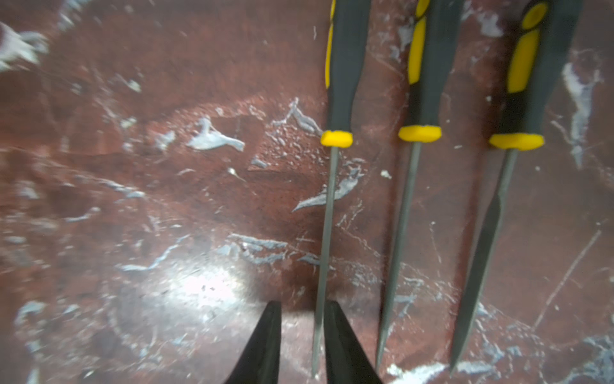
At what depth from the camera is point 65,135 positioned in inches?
3.95

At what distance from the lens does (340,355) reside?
0.066 m

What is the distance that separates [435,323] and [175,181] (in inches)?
5.95

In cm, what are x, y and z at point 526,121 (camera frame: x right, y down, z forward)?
(9.6, -2.7, 9.2)

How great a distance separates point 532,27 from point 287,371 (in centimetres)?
18.9

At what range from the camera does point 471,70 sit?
4.06 inches

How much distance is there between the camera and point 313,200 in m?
0.107

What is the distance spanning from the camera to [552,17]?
0.086 meters

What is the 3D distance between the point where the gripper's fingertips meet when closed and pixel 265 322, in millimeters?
22

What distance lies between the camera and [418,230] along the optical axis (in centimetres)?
11.0

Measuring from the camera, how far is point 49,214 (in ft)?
0.341

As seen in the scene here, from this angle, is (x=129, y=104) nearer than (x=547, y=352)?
Yes

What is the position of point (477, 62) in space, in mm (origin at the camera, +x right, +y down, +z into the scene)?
(84, -57, 103)

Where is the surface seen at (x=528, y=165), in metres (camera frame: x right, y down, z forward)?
(0.115, -0.011, 0.109)

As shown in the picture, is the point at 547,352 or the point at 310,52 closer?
the point at 310,52

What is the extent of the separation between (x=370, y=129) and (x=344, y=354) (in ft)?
0.282

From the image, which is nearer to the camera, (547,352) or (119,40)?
(119,40)

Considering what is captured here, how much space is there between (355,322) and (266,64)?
12.9cm

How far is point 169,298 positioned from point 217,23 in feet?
0.414

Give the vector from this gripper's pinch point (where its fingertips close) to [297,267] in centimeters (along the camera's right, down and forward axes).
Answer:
(-0.3, -1.4, 1.5)

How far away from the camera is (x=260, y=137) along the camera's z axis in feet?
0.339

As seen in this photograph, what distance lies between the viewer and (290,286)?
0.111 metres

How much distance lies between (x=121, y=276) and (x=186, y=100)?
3.47 inches

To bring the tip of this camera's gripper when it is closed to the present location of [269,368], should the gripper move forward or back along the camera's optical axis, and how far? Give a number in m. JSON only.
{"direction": "back", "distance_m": 0.028}

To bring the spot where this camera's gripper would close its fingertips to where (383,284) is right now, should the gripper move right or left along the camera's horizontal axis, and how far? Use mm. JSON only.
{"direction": "right", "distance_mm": 42}
